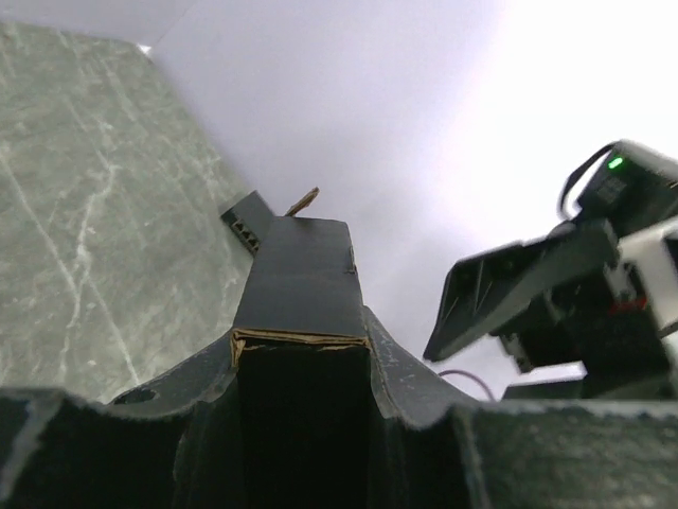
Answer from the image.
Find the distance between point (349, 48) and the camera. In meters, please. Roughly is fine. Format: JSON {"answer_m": 0.72}
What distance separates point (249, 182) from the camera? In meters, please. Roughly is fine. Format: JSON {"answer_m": 0.82}
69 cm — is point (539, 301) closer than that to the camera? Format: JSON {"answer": true}
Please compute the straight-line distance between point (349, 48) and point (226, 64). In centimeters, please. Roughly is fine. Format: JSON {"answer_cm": 21}
